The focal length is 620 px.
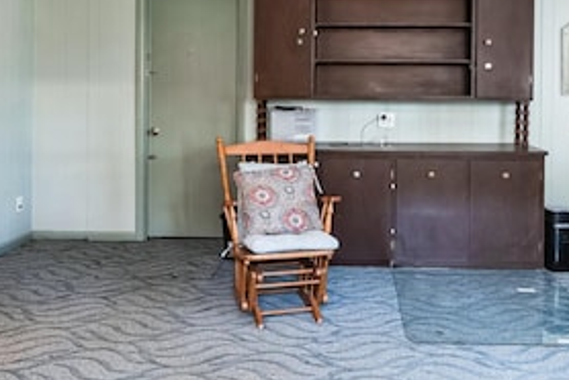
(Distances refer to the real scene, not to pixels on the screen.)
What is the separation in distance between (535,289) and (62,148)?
12.6 ft

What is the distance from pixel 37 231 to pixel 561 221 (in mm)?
4169

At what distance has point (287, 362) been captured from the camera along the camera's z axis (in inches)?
119

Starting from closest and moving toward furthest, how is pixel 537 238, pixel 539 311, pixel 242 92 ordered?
pixel 539 311, pixel 537 238, pixel 242 92

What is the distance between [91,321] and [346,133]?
2356mm

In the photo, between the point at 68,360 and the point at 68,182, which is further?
the point at 68,182

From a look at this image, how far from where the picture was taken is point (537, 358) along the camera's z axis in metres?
2.96

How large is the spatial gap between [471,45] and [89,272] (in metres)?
3.18

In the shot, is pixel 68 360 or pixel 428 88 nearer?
pixel 68 360

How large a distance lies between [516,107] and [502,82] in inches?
15.4

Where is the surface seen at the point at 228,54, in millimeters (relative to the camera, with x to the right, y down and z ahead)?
(-456, -1151, 5153)

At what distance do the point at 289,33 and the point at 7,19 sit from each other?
7.09 feet

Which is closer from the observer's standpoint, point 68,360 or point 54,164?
point 68,360

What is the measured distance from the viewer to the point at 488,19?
172 inches

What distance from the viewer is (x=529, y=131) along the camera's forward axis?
4807mm

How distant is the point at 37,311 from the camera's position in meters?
3.81

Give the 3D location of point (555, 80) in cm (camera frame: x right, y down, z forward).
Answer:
(221, -89, 476)

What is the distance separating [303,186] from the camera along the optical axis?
12.4ft

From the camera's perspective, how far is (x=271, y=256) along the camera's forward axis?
345 cm

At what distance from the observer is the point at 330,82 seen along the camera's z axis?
480cm

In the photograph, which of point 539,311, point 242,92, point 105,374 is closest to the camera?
point 105,374

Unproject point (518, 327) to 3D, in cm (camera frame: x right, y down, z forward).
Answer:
(127, 73, 333)

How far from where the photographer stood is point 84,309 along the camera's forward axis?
382cm
